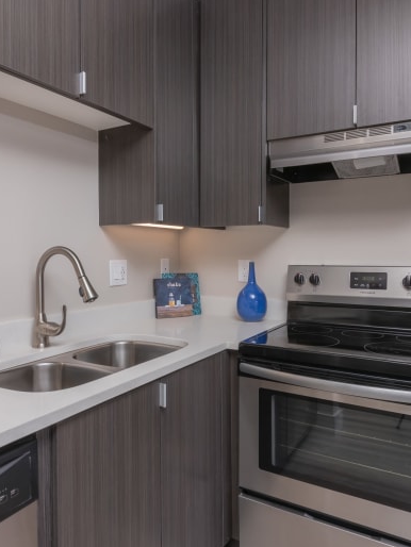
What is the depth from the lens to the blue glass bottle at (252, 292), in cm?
219.1
